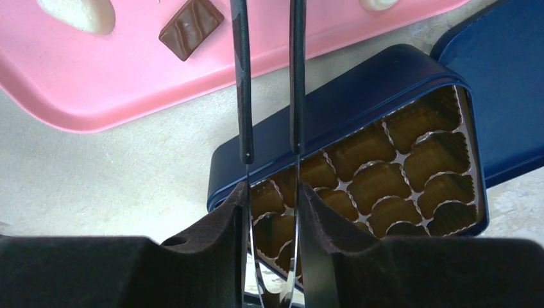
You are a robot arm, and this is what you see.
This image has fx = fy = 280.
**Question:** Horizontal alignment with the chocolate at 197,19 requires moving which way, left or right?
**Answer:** left

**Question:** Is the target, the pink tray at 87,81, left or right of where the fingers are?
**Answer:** left

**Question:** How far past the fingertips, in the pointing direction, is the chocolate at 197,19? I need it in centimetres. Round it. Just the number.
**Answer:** 7

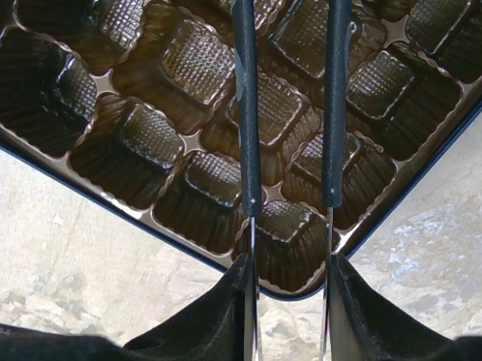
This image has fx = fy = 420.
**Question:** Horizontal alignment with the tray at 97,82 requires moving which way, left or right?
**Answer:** left

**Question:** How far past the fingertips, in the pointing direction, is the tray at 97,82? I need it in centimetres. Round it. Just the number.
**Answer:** 7

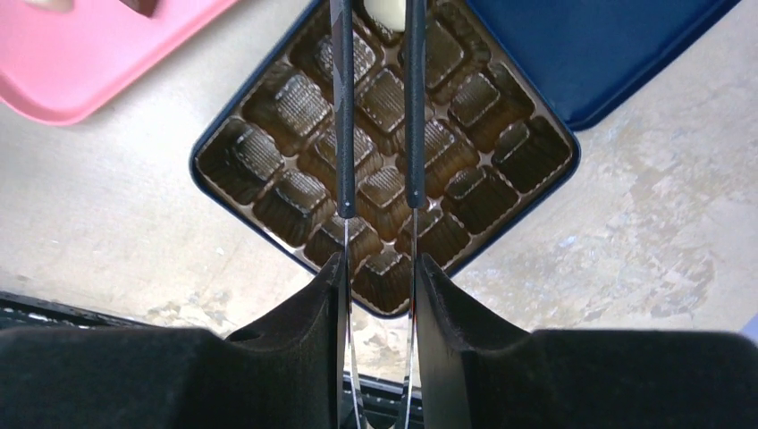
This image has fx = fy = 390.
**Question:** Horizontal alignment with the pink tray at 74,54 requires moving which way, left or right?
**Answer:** left

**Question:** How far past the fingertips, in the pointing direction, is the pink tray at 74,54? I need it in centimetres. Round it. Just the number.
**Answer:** 15

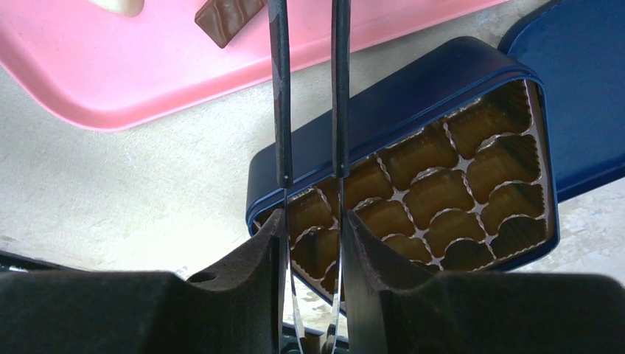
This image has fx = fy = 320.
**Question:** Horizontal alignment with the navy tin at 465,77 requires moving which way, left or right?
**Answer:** right

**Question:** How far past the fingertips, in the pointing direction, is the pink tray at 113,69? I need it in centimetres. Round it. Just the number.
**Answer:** 8

